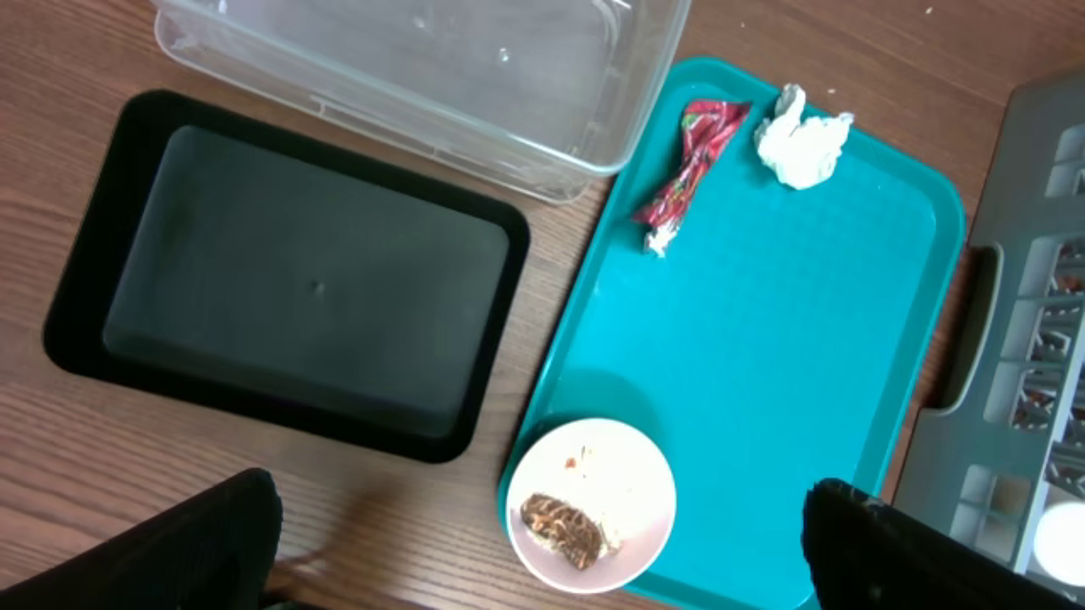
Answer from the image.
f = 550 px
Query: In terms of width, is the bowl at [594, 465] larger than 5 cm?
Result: Yes
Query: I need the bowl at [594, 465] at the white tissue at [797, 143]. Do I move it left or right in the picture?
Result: Right
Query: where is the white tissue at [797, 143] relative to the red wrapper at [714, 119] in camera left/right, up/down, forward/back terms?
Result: Right 6.6 cm, down 1.7 cm, forward 0.4 cm
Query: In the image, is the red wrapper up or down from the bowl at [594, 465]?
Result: Up
